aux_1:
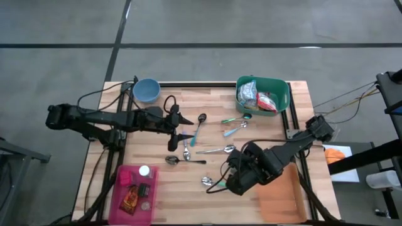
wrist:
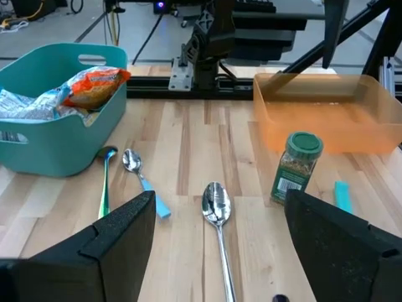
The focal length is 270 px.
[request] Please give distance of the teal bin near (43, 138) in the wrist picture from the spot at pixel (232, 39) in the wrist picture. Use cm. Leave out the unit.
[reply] 38.8
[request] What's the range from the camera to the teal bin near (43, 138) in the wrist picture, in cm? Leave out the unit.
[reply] 35.9
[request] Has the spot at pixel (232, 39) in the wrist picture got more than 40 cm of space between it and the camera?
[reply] yes
